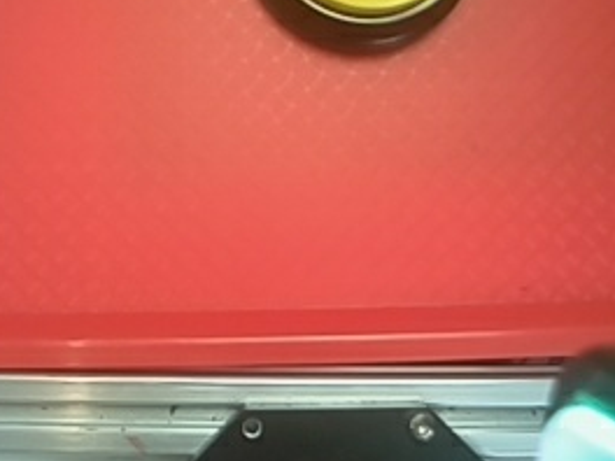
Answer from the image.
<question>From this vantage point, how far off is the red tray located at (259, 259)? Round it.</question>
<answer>29 cm</answer>
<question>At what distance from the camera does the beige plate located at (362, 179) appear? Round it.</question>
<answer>No beige plate in view</answer>
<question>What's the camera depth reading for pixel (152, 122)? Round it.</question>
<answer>29 cm</answer>
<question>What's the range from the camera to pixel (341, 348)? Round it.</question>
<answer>28 cm</answer>
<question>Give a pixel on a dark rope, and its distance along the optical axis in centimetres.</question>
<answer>Dark rope not found</answer>
